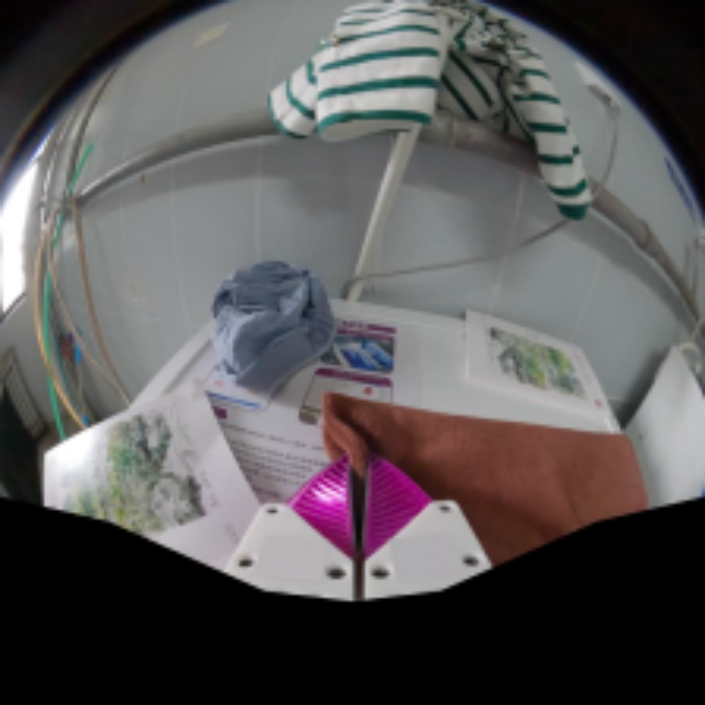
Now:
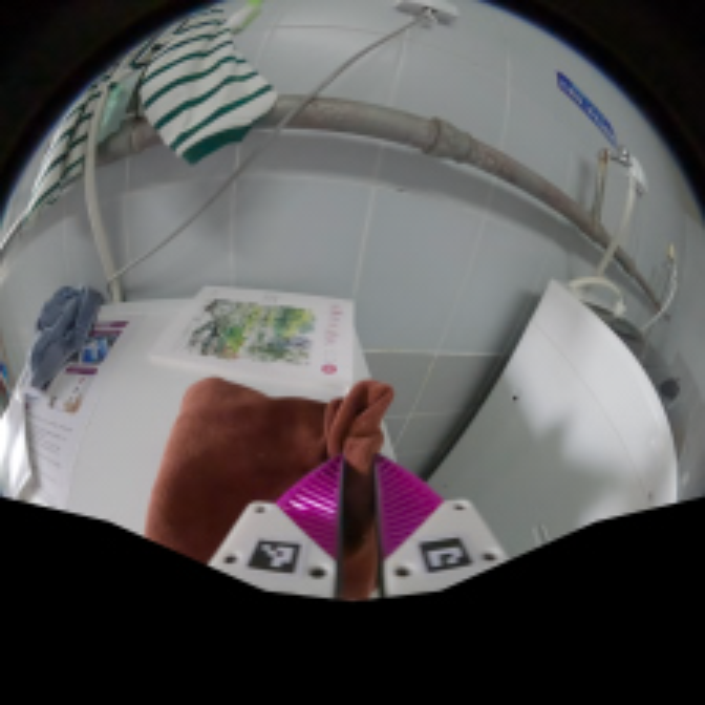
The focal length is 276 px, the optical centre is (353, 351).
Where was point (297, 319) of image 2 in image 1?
[562, 359]
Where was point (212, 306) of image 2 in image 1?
[495, 334]
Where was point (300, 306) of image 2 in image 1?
[556, 348]
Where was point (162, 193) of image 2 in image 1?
[440, 201]
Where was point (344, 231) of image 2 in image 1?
[579, 288]
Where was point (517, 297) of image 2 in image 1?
[649, 355]
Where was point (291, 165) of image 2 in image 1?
[557, 222]
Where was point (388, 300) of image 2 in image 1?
[588, 349]
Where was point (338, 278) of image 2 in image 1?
[566, 326]
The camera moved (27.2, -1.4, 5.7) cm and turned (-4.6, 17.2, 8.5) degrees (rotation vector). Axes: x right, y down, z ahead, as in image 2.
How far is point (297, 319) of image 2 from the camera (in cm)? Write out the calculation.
Same point in image 1: (562, 359)
Lens distortion: too large to triangulate
Depth ≈ 34.2 cm
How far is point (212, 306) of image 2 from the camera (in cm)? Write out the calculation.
Same point in image 1: (495, 334)
Lens distortion: too large to triangulate
Depth ≈ 33.6 cm
